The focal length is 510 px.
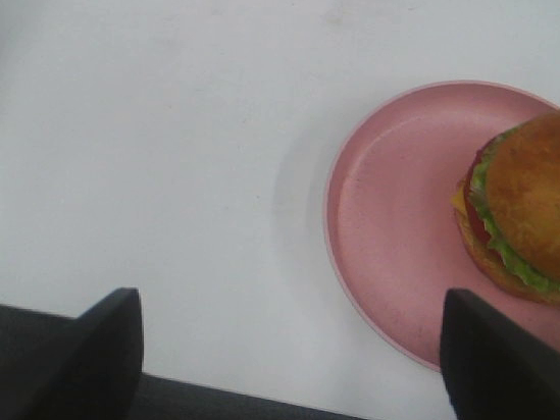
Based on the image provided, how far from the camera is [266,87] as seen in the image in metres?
0.403

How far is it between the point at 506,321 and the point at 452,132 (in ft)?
0.974

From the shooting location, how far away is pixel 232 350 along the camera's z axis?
33.0cm

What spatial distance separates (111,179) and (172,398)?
159mm

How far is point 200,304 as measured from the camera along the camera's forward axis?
1.120 feet

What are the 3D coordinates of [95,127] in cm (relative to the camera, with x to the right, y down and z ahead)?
(-14.1, -6.3, 39.2)

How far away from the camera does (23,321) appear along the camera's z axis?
344 mm

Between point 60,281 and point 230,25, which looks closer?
point 60,281

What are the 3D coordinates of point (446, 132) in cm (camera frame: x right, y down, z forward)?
(12.4, -5.8, 37.5)

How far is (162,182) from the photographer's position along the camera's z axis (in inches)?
14.75

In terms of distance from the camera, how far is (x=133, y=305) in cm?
11.1

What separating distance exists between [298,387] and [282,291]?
0.061 meters

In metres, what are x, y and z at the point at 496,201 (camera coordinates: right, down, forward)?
(0.118, -0.005, 0.277)

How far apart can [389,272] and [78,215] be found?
0.724 feet

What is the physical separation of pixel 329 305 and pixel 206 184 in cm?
12.4

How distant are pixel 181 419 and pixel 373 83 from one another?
0.916ft

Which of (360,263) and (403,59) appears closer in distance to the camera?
(360,263)

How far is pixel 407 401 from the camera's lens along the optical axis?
0.316 m

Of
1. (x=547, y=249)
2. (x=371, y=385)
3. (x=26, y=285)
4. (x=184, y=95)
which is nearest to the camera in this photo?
(x=547, y=249)

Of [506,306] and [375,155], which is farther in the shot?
[375,155]

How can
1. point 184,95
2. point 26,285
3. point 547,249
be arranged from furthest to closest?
1. point 184,95
2. point 26,285
3. point 547,249

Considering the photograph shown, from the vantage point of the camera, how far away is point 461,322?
10.9 centimetres

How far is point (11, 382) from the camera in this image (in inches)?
3.11
